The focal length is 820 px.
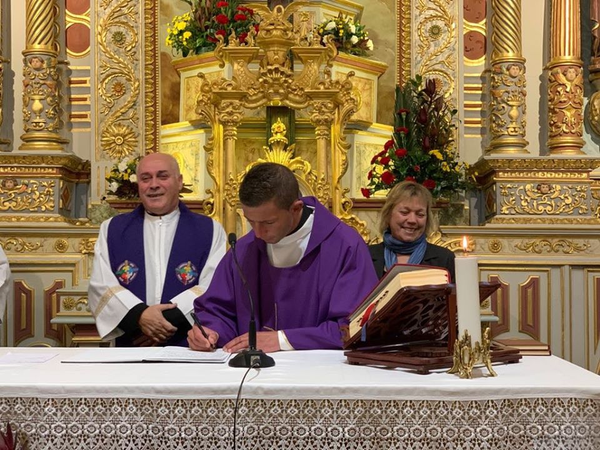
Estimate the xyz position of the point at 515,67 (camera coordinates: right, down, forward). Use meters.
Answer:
(1.88, -1.37, 7.20)

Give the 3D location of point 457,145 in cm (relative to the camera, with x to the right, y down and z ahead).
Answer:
(141, -71, 738)

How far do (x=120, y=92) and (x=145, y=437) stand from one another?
5671 mm

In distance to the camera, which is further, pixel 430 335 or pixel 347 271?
pixel 347 271

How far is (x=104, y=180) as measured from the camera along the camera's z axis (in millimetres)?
7312

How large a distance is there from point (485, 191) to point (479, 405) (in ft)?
16.9

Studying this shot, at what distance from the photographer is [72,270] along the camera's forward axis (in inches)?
258

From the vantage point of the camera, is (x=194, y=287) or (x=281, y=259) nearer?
(x=281, y=259)

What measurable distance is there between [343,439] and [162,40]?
6.00m

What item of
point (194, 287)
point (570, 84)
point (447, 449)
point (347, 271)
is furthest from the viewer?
point (570, 84)

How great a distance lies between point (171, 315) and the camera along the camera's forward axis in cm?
429

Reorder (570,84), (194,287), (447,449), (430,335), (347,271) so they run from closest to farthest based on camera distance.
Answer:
(447,449), (430,335), (347,271), (194,287), (570,84)

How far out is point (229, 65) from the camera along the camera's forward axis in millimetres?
7145

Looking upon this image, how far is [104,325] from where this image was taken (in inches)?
173

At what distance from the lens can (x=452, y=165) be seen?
666 centimetres

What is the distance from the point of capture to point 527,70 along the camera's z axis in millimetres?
7496

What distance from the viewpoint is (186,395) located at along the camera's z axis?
2309mm

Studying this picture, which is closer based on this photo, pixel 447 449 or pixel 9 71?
pixel 447 449

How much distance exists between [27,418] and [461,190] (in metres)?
5.35

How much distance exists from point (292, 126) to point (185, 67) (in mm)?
1228

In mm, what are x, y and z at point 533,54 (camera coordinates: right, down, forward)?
(2134, -1563, 7523)

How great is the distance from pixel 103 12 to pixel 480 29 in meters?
3.49

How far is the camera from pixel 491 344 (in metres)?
2.90
